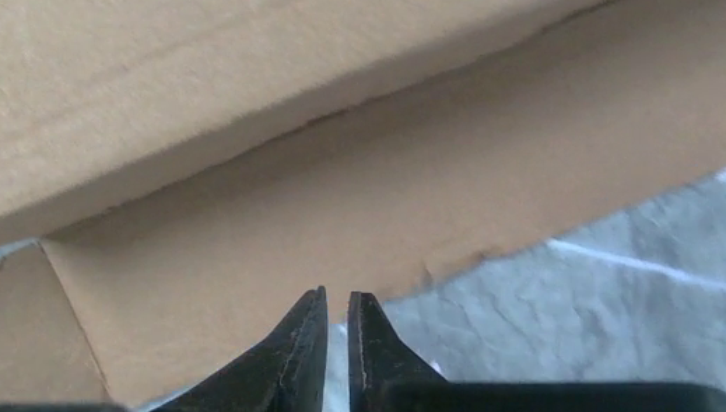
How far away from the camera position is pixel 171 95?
116 millimetres

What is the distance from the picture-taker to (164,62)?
11.5 cm

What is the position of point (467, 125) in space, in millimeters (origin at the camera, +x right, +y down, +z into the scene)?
(31, -24, 182)

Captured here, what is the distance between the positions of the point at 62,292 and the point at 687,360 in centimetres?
19.8

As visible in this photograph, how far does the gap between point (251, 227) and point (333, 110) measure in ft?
0.147

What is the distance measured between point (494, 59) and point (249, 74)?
0.090m

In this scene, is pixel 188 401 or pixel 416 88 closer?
pixel 188 401

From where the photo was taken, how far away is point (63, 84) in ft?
0.377

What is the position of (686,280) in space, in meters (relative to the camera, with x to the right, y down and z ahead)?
(0.102, 0.024, 0.191)

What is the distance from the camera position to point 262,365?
0.311 ft

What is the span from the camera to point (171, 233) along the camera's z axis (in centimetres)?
18.3

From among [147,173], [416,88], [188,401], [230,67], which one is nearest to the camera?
[188,401]

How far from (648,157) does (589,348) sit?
0.062 m

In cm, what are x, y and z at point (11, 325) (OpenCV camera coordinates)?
(-10.0, 3.4, 17.1)

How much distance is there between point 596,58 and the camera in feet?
0.596

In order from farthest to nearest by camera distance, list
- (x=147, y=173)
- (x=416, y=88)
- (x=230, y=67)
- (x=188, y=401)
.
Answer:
(x=416, y=88), (x=147, y=173), (x=230, y=67), (x=188, y=401)

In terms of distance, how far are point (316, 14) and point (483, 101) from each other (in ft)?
0.262

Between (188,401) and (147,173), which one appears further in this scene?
(147,173)

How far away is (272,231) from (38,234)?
0.210 ft

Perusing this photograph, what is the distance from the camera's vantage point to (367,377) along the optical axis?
0.088 metres

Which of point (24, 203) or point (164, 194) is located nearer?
point (24, 203)

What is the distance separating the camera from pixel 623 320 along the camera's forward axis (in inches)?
7.53

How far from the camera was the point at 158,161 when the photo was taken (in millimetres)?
129
